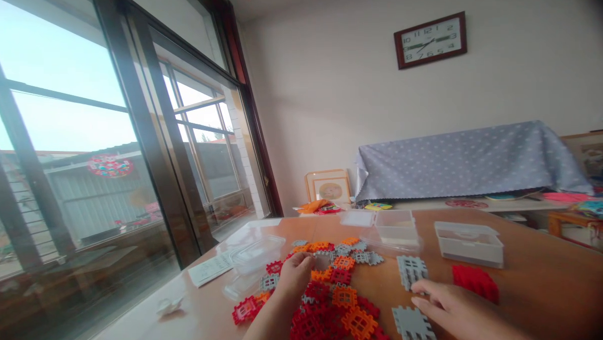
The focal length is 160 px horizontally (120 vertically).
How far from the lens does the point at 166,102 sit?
81.2cm

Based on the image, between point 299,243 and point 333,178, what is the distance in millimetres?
1216

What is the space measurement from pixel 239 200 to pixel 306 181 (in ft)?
3.801

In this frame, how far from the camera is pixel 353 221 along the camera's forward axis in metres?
0.531

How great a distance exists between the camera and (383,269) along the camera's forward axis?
46.7 cm

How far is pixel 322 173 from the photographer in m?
1.778

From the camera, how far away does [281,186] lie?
1875 mm

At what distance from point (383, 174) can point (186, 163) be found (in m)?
1.498

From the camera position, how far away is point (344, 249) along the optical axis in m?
0.554

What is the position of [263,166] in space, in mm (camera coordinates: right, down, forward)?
(-391, -49, 1661)

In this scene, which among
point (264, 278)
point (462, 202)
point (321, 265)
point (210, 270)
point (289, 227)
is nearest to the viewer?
point (321, 265)

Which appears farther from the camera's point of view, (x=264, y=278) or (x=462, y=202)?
(x=462, y=202)

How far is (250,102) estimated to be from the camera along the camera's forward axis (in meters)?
1.604

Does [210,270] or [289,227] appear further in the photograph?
[289,227]

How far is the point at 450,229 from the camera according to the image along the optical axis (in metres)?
0.439

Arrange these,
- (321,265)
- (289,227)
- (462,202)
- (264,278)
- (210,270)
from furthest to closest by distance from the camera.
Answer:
(462,202) → (289,227) → (210,270) → (264,278) → (321,265)

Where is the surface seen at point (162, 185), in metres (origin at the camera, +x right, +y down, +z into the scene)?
(-0.661, 0.095, 0.757)

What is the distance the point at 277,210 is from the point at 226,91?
1.729 m

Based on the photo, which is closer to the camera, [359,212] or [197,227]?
[359,212]

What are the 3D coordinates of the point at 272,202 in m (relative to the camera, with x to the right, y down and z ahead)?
(-0.318, 0.480, 1.768)

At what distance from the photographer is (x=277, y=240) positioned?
1.840 ft

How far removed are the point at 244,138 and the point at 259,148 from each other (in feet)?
0.702

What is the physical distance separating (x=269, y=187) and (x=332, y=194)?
2.350 feet
